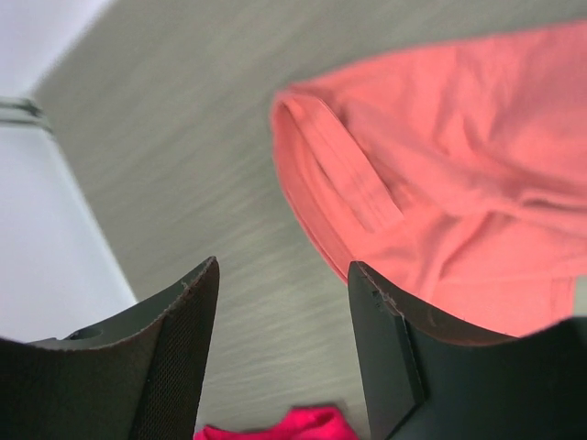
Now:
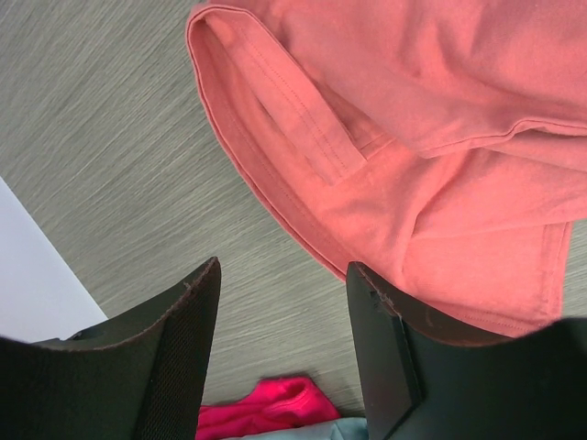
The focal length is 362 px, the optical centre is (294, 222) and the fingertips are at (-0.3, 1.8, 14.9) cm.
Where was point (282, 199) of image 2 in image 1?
[330, 242]
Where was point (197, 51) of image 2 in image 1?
[276, 125]
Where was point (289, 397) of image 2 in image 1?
[317, 425]
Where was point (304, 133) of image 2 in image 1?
[354, 190]
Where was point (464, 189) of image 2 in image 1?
[483, 244]
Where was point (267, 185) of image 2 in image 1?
[319, 230]
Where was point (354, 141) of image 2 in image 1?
[393, 199]
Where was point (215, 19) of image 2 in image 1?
[292, 102]
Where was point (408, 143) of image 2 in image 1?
[438, 203]
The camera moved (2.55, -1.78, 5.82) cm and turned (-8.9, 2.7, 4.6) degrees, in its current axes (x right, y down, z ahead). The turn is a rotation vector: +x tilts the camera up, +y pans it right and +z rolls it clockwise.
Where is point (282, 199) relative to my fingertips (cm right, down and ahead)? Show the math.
In image 1: (330, 242)
Lens distortion: small
With the camera's turn undone = (330, 242) rotated by (8.9, -2.7, -4.6) degrees = (312, 183)
Parallax in x = 312 - 282 = 30 px
Pixels from centre = 312 - 294 = 18 px
Depth = (focal length × move right - pixels from centre × move ahead) / parallax = (362 × 2.55 - 18 × 5.82) / 30 = (923.1 - 104.76) / 30 = 818.34 / 30 = 27.3 cm
Right of the camera = (x - centre x) × depth / focal length = (282 - 294) × 27.3 / 362 = -0.9 cm
Down from the camera = (y - centre y) × depth / focal length = (199 - 222) × 27.3 / 362 = -1.7 cm
Offset = (right, down, depth) - fingertips = (-0.9, -1.7, 27.3) - (-0.3, 1.8, 14.9) = (-0.6, -3.5, 12.4) cm
Between the fingers? no
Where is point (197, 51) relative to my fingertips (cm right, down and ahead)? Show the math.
In image 1: (276, 125)
Lens distortion: small
With the camera's turn undone = (276, 125) rotated by (8.9, -2.7, -4.6) degrees = (247, 64)
Parallax in x = 247 - 197 = 50 px
Pixels from centre = 247 - 294 = -47 px
Depth = (focal length × move right - pixels from centre × move ahead) / parallax = (362 × 2.55 - (-47) × 5.82) / 50 = (923.1 - (-273.54)) / 50 = 1196.64 / 50 = 23.9 cm
Right of the camera = (x - centre x) × depth / focal length = (197 - 294) × 23.9 / 362 = -6.4 cm
Down from the camera = (y - centre y) × depth / focal length = (51 - 222) × 23.9 / 362 = -11.3 cm
Offset = (right, down, depth) - fingertips = (-6.4, -11.3, 23.9) - (-0.3, 1.8, 14.9) = (-6.1, -13.1, 9.0) cm
Between the fingers? no
